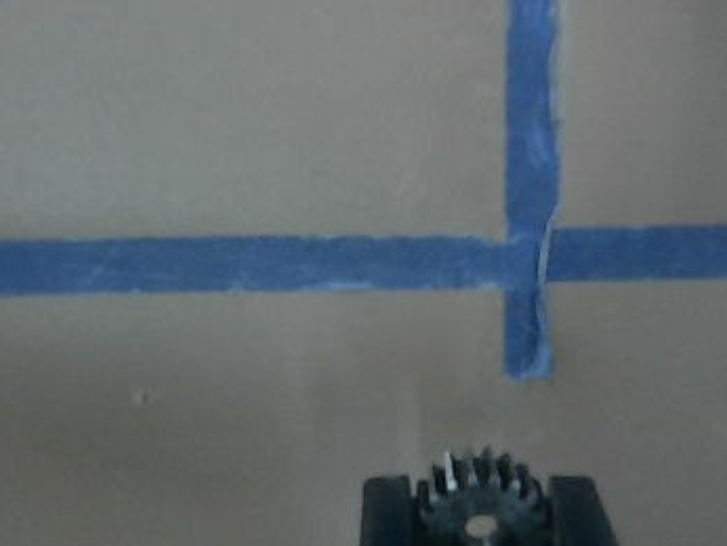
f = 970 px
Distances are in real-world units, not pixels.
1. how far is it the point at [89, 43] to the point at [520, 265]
Best guess: 9.2 centimetres.
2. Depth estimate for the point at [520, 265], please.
I'd say 18.9 centimetres.
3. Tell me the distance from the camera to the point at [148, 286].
I'd say 19.0 centimetres.
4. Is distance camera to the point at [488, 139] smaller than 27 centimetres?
yep
